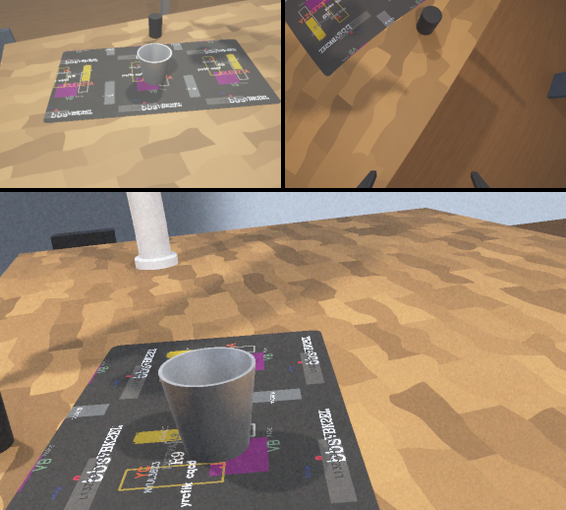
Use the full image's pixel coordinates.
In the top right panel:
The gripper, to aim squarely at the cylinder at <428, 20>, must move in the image up.
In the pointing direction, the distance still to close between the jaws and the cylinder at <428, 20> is 24.7 cm.
